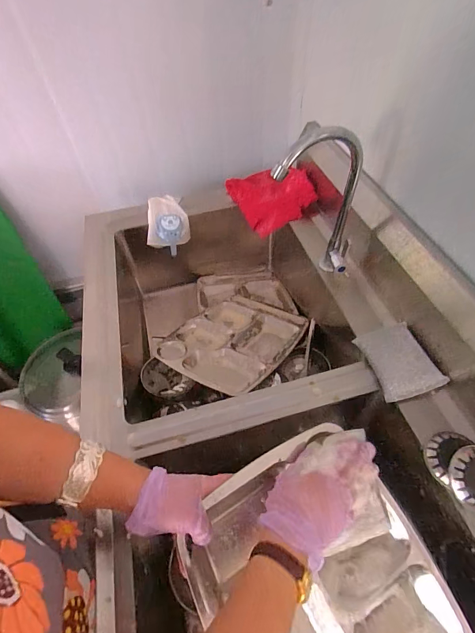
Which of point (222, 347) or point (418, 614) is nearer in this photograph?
point (418, 614)

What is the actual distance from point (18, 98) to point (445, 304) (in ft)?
3.265

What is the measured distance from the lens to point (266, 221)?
800 millimetres

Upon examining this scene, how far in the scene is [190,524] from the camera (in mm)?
352

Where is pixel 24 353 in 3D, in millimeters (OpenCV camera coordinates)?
(-650, 112, 1033)

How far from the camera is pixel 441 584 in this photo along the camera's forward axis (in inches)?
15.21

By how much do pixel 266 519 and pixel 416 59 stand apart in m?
0.707

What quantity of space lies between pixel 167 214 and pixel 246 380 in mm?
448

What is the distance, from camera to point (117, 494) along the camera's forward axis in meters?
0.338

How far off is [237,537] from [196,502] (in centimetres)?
7.3

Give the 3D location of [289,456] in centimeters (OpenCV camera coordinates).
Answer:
(6.3, 17.1, 41.1)

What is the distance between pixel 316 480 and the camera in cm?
36.5

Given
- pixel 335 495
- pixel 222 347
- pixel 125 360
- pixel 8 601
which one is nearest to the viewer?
pixel 8 601

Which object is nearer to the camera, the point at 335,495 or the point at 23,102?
the point at 335,495

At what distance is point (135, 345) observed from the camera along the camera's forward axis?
32.60 inches

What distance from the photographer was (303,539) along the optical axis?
32.7 centimetres

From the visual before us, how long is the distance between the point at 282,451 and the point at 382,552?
0.539 ft

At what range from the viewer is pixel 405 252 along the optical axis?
545mm

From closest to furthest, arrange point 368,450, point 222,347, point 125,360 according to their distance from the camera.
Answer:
point 368,450
point 222,347
point 125,360

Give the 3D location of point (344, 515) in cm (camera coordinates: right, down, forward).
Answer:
(11.6, 21.6, 36.7)

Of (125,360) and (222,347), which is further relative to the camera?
(125,360)

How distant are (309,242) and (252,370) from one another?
415mm

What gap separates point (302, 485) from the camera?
0.360 metres
